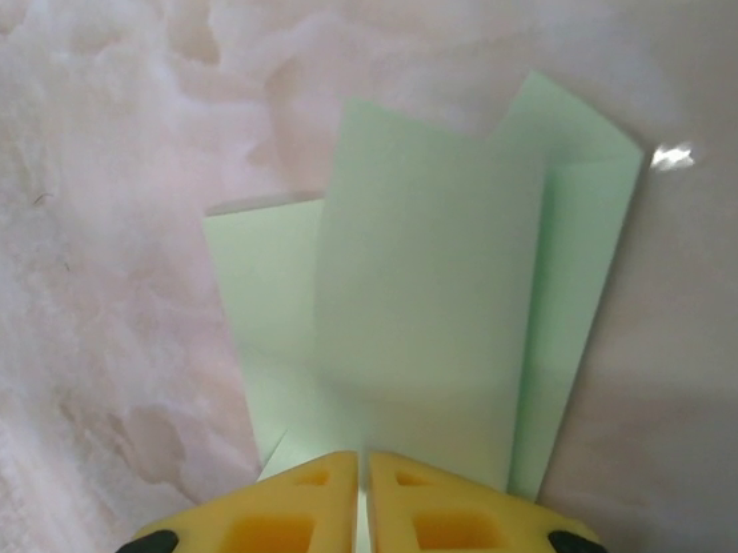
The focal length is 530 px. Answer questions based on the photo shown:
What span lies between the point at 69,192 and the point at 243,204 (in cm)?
6.7

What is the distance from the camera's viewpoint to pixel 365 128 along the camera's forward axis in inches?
2.94

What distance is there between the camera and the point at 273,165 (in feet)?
0.290

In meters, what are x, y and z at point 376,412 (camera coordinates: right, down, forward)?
(0.001, 0.022, 0.086)

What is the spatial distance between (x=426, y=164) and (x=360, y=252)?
18 mm

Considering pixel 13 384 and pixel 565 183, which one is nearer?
pixel 565 183

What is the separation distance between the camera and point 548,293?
2.53 inches

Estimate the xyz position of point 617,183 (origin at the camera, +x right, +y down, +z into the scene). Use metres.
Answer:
(0.027, -0.010, 0.058)

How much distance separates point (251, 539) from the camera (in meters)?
0.071

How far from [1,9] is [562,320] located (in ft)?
0.493

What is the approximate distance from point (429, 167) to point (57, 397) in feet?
0.553

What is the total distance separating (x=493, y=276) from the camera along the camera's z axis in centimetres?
6.7

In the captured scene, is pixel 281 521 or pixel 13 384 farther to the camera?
pixel 13 384

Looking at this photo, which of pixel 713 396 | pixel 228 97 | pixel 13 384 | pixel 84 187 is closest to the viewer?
pixel 713 396

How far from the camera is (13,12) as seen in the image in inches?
4.93

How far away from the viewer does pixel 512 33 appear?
0.200 ft

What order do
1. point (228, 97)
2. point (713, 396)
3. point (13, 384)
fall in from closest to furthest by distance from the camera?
point (713, 396) → point (228, 97) → point (13, 384)

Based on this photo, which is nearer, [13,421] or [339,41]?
[339,41]

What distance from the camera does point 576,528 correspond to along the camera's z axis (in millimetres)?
64

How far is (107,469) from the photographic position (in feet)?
0.555

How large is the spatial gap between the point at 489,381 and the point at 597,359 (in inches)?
0.55

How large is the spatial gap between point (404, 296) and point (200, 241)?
0.050m

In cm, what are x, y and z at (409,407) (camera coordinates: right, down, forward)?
(0.6, 2.0, 8.1)
